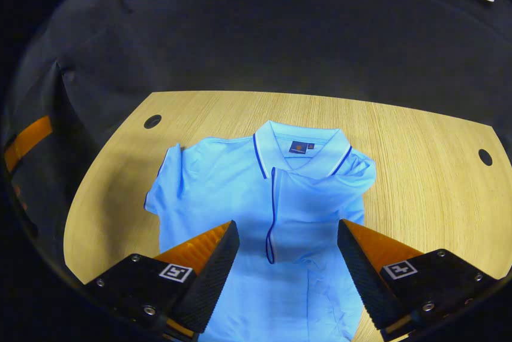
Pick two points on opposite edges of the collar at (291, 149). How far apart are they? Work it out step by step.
Real size ~ 16.7 cm
Opposite edges: (254, 149), (351, 149)
Size in pixels = 351 - 254 = 97 px
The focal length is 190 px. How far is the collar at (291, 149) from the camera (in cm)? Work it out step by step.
Depth = focal length * real size / size in pixels = 190 * 16.7 / 97 = 32.7 cm
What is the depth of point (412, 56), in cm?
26.5
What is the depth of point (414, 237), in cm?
20.1
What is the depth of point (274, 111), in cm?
41.2
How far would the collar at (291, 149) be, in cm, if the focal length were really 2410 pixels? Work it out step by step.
Depth = focal length * real size / size in pixels = 2410 * 16.7 / 97 = 414.9 cm
